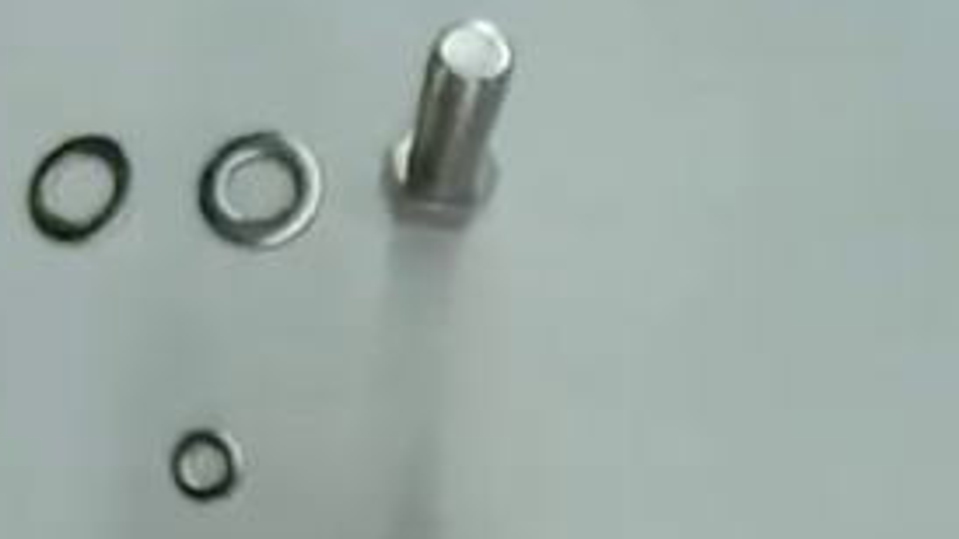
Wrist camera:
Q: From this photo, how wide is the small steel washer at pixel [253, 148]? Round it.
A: about 3 centimetres
